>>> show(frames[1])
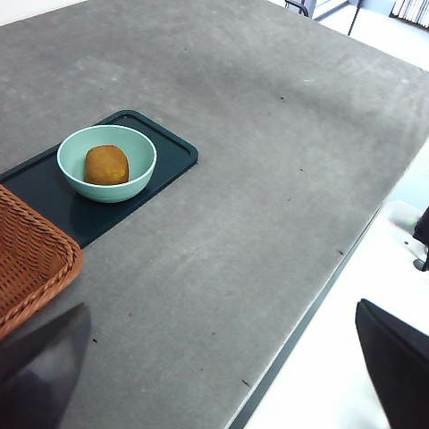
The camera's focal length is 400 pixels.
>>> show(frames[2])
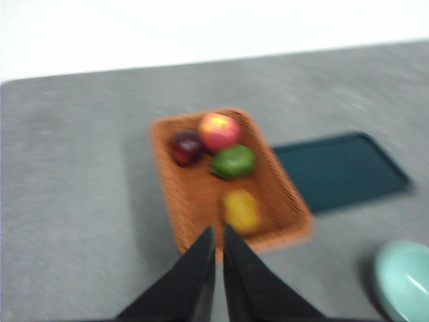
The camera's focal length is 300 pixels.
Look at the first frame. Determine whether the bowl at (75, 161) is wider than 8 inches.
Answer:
No
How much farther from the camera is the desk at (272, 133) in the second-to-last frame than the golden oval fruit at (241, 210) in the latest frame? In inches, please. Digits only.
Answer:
9.5
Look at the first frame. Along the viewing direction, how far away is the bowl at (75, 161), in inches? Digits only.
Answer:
21.2
